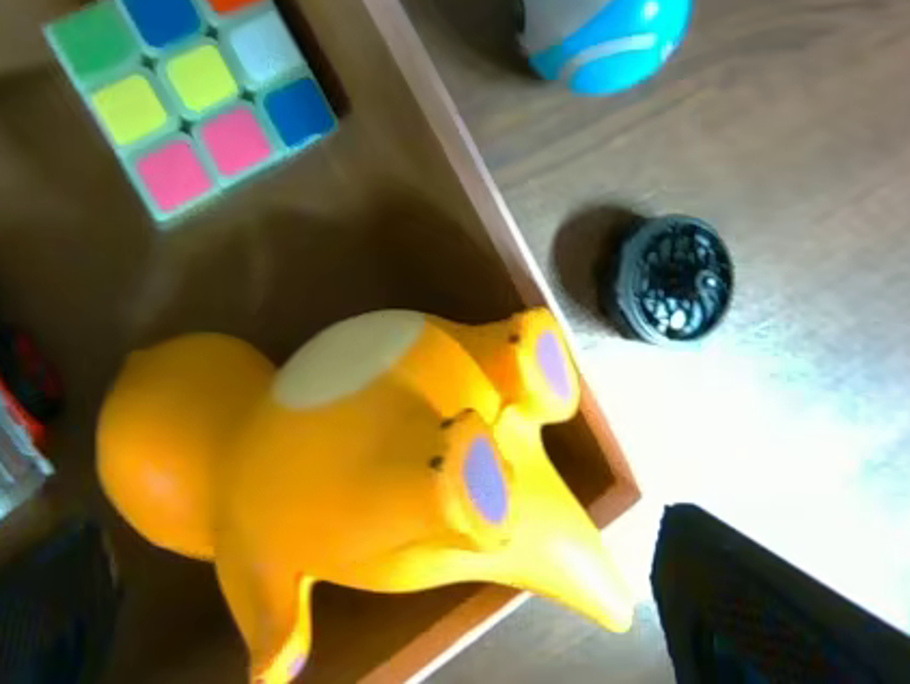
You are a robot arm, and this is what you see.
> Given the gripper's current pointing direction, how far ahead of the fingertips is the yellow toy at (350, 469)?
4 cm
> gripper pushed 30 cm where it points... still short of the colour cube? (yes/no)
no
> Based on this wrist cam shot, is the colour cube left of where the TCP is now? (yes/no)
yes
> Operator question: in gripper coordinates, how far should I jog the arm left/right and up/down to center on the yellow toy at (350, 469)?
left by 1 cm, then down by 2 cm
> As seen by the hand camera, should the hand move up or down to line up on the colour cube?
up
